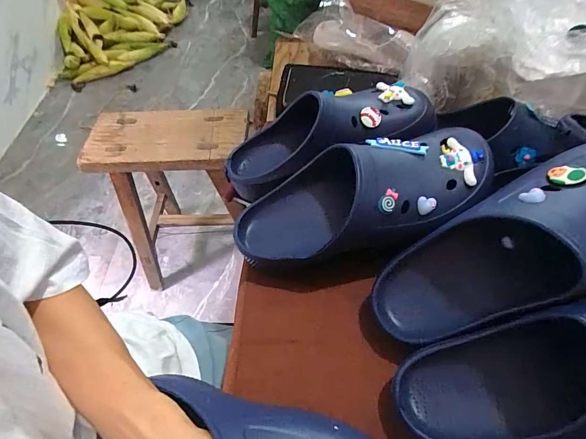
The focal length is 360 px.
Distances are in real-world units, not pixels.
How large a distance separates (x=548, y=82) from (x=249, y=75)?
1.788m

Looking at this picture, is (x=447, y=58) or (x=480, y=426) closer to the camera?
(x=480, y=426)

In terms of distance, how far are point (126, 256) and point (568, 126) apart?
1264mm

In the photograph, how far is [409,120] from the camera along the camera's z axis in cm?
42.5

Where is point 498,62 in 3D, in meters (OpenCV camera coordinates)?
(0.269, -0.206, 0.467)

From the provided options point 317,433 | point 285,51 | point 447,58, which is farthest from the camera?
point 285,51

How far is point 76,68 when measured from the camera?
200.0cm

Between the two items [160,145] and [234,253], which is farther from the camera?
[234,253]

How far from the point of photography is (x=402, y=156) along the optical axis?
384mm

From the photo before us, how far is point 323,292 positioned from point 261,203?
0.128 meters

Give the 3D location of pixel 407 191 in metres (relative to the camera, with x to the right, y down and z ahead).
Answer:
(0.116, -0.028, 0.362)

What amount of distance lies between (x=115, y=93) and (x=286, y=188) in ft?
6.098

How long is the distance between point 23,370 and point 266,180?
0.296 meters

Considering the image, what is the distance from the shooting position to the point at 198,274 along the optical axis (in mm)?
1164

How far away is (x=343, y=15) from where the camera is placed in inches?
22.29

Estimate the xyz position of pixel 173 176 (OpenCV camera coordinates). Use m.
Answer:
(-0.467, -0.168, 1.395)

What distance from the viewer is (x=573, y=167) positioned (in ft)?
1.004

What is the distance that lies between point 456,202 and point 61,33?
2.607m

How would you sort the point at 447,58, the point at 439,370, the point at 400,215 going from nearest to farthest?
the point at 439,370
the point at 400,215
the point at 447,58

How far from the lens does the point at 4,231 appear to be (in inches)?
11.32

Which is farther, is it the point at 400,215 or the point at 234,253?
the point at 234,253

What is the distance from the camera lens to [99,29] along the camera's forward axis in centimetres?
223.9

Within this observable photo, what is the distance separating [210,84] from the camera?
73.24 inches
